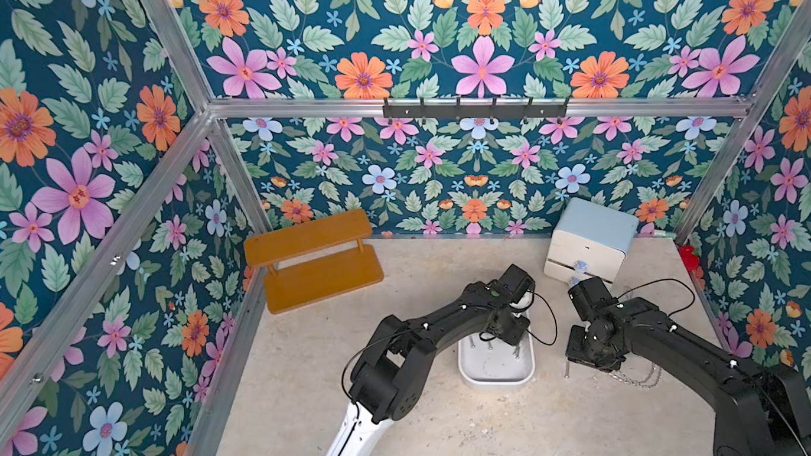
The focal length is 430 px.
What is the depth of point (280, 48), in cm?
86.4
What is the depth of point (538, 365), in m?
0.971
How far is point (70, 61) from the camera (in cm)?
64.2
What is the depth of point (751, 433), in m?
0.454
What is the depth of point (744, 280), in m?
1.008
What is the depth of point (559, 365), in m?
0.969
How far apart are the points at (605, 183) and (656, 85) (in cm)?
26.3
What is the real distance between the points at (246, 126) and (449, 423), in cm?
81.2
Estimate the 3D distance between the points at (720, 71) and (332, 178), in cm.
91.0
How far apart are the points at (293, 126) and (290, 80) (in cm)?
11.1
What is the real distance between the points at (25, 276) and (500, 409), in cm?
79.9
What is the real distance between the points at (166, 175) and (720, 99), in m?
1.141
